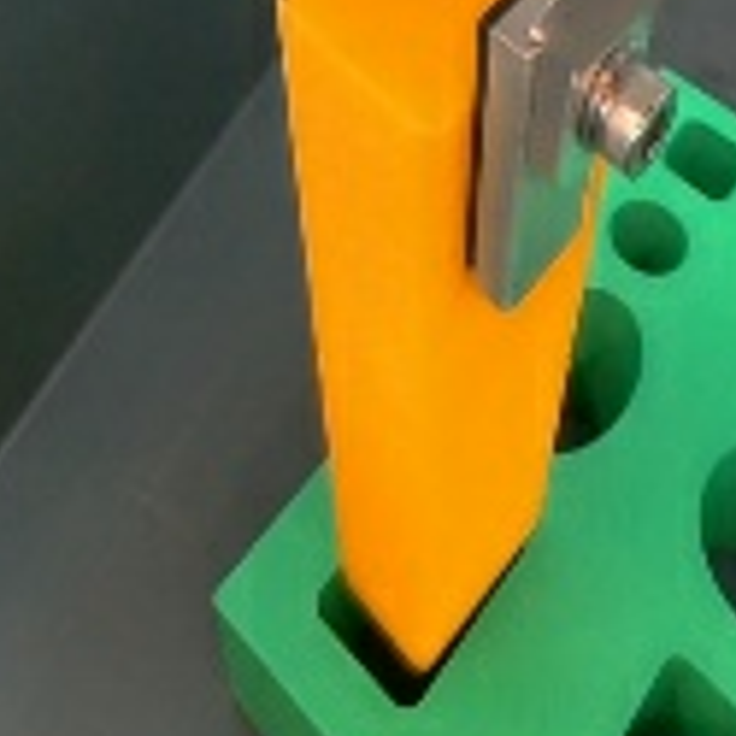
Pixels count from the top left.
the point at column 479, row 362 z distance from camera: 6in.
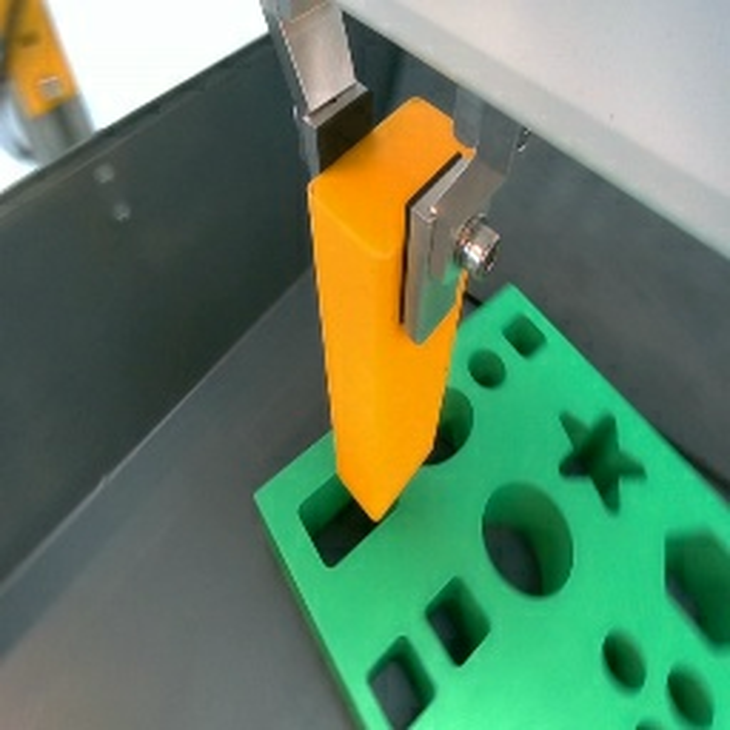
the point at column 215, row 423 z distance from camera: 13in.
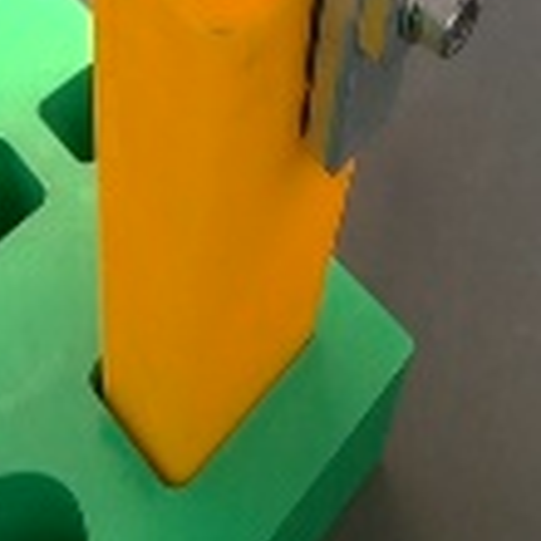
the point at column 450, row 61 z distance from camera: 13in.
